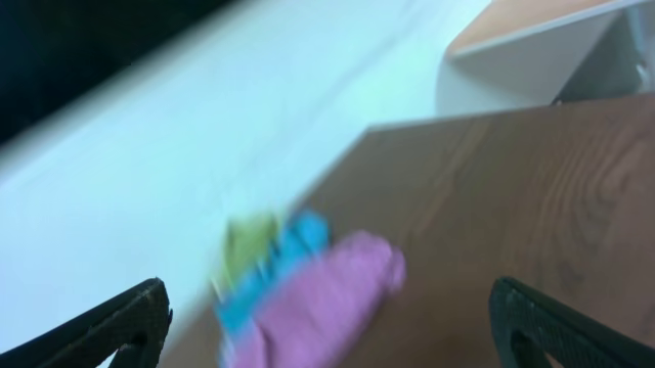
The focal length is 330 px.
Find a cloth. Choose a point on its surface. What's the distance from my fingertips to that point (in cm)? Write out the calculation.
Where the fingertips would meet: at (323, 304), depth: about 9.5 cm
Cloth: at (312, 317), depth: about 37.5 cm
Ahead = object depth - fingertip depth = 37.5 - 9.5 = 28.0 cm
Right of the fingertips: about -1.3 cm
Down from the fingertips: about 11.8 cm
Distance = sqrt(ahead^2 + right^2 + down^2) = sqrt(28.0^2 + (-1.3)^2 + 11.8^2) = 30.4 cm
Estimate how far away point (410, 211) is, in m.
0.466
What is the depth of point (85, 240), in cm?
54.0
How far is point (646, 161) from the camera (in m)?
0.319
